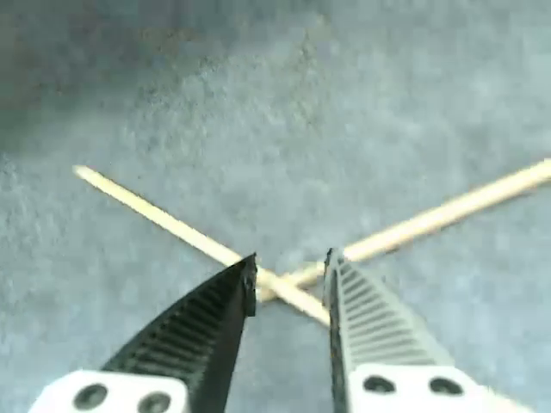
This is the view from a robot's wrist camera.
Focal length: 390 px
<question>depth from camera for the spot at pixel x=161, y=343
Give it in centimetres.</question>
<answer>around 9 centimetres</answer>
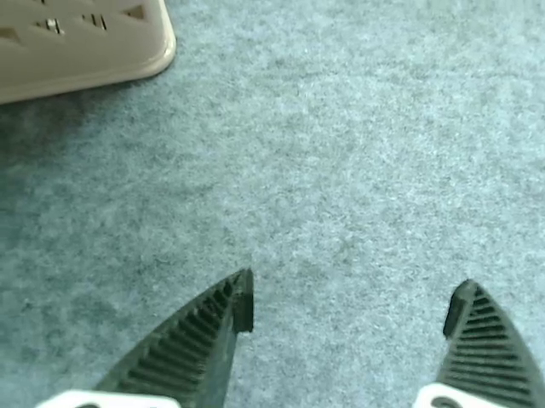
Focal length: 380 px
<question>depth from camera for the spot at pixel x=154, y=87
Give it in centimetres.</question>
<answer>around 18 centimetres</answer>
